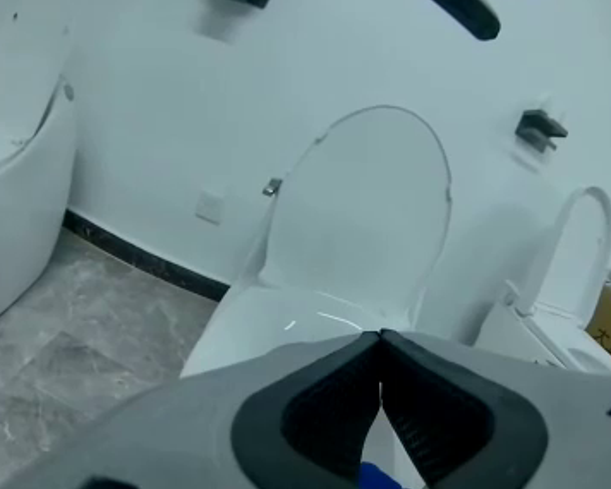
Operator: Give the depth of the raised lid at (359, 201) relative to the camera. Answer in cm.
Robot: 48.7 cm
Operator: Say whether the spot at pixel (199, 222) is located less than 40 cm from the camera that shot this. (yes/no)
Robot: no
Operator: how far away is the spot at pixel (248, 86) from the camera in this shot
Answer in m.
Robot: 0.707 m
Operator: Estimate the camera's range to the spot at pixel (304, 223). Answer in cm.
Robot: 50.1 cm
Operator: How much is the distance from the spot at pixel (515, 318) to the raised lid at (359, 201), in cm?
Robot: 72.8 cm
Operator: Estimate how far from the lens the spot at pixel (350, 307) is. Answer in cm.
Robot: 51.1 cm
